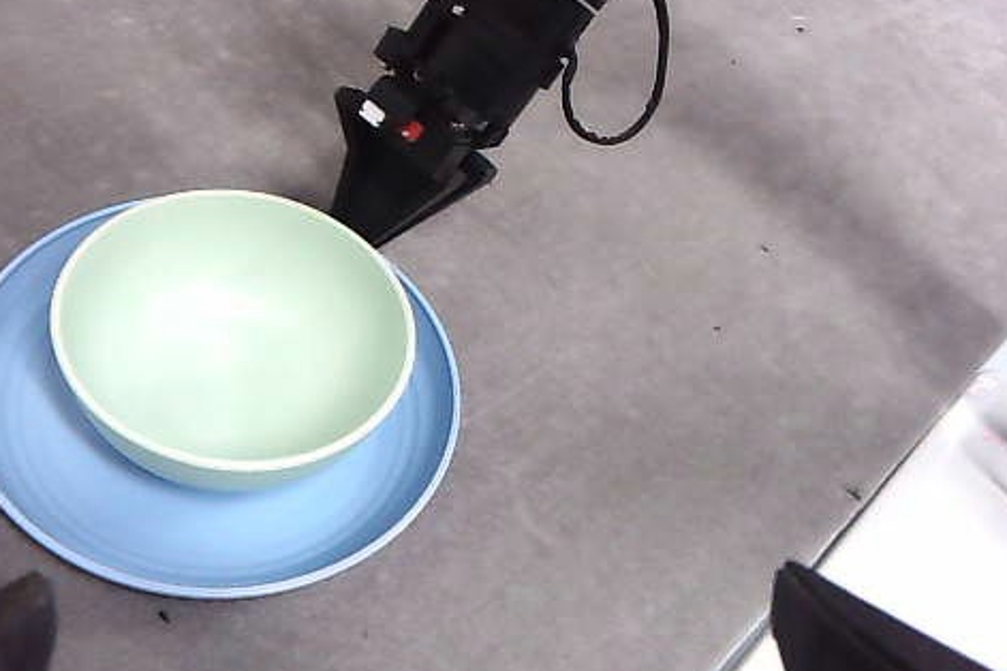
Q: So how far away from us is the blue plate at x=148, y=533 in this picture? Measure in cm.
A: 36.9 centimeters.
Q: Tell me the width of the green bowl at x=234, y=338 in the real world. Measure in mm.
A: 137 millimeters.
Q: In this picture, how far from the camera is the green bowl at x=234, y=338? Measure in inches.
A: 17.0 inches.
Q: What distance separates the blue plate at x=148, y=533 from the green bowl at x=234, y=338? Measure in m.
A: 0.100 meters.
